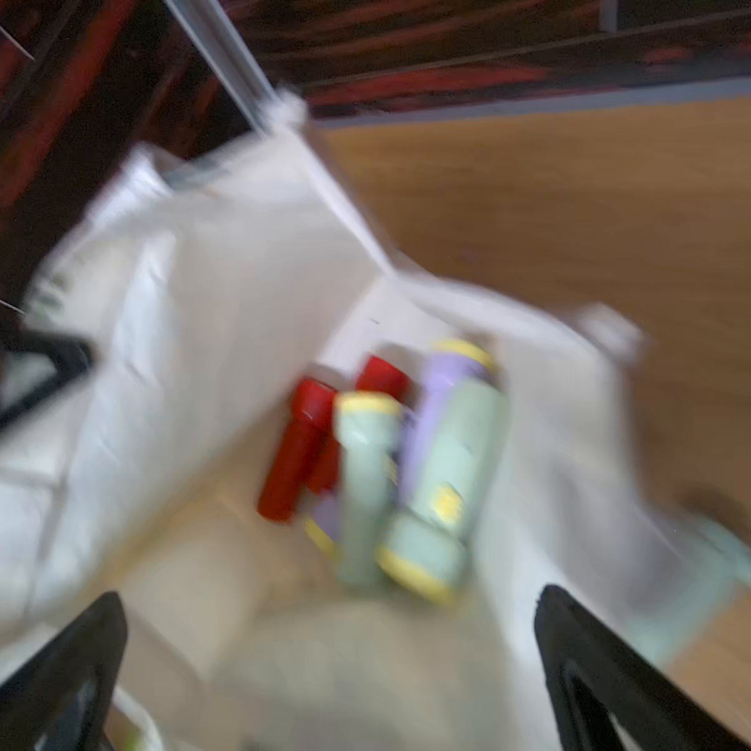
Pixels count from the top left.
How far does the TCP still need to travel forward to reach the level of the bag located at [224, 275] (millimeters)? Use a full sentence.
Along where the gripper points, the separation between its tips and the bag located at [224, 275] is 163 millimeters.
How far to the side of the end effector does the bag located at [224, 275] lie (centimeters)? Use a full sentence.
The TCP must translate sideways to align with the bag located at [224, 275], by 5.5 centimeters to the left.
